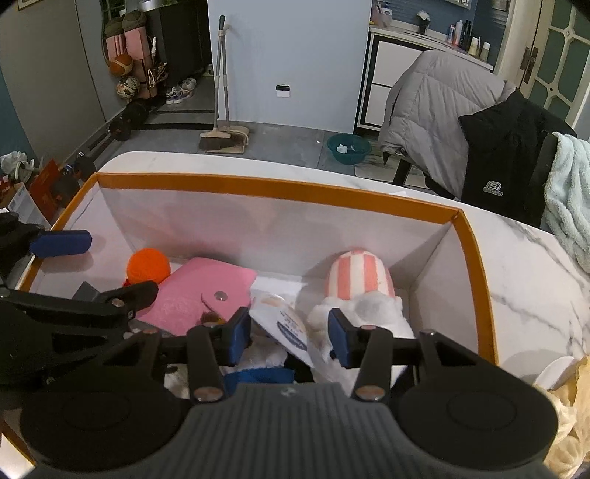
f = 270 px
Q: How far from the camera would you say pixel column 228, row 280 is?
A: About 8.6 in from the camera.
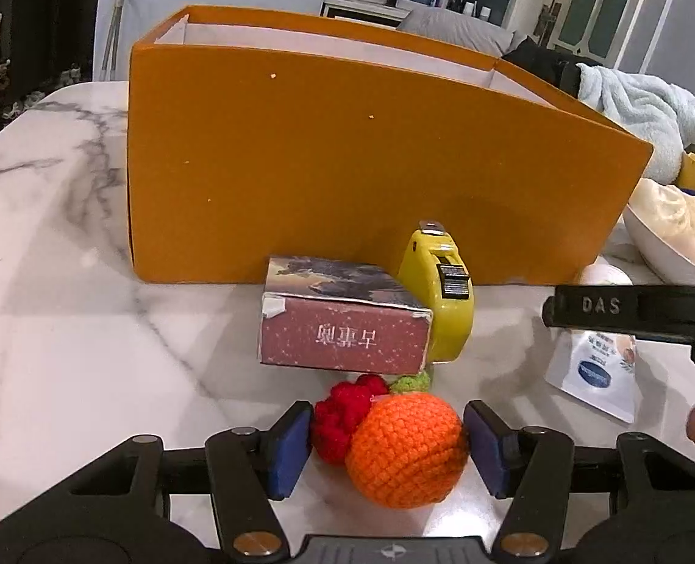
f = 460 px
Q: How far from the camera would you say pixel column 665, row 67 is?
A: About 36.6 in from the camera.
